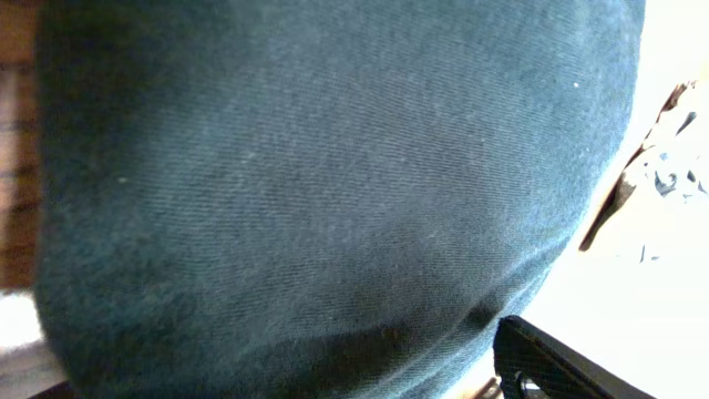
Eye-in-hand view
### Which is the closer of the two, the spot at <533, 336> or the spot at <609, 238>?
The closer one is the spot at <533, 336>.

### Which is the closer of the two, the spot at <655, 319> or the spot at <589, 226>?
The closer one is the spot at <589, 226>.

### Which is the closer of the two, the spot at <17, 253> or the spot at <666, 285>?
The closer one is the spot at <17, 253>.

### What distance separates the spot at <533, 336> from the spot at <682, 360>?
Looks like 887 millimeters.

